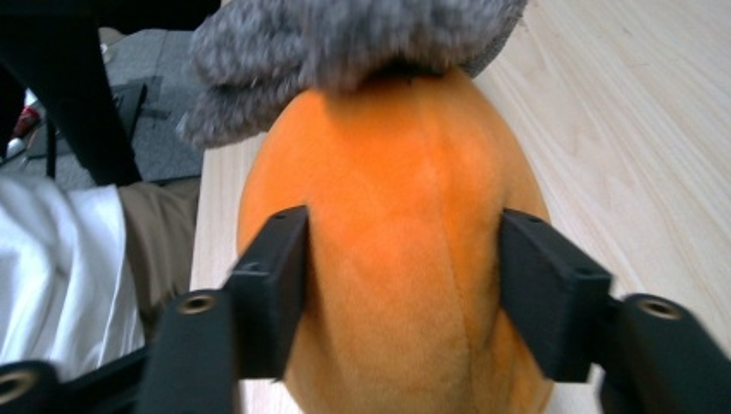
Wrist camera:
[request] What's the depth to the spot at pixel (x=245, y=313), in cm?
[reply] 6.9
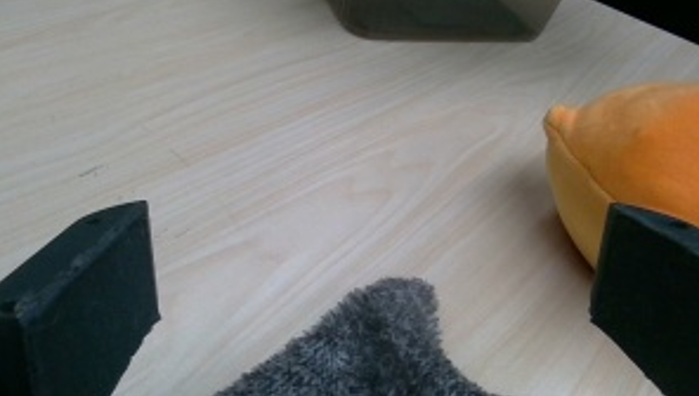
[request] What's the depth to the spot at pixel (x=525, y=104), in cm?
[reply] 39.6
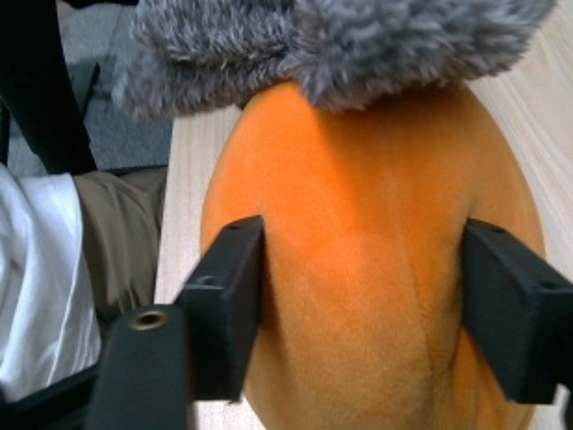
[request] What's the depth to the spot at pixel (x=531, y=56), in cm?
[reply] 27.2
